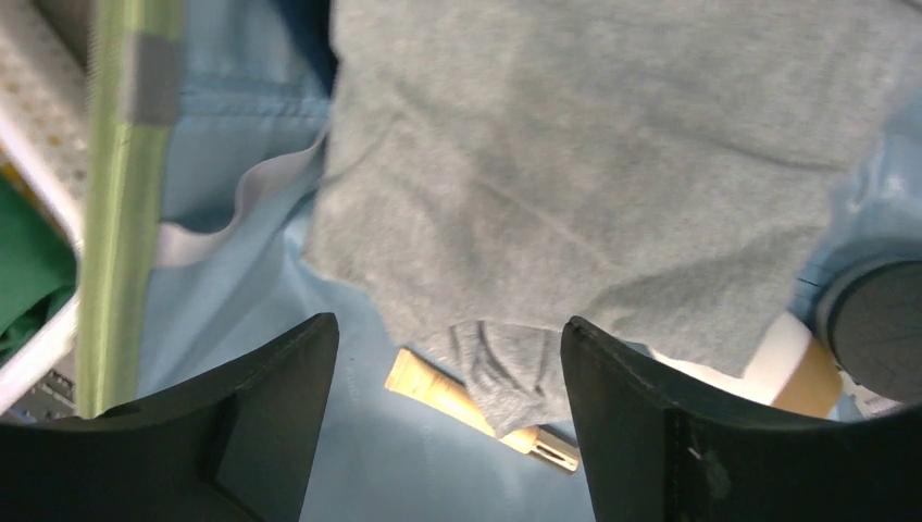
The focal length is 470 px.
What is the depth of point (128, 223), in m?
0.183
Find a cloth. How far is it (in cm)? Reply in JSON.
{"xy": [36, 256], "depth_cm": 21.7}
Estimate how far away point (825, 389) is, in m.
0.219
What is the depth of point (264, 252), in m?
0.255
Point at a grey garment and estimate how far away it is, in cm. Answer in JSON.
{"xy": [594, 149], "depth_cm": 18.0}
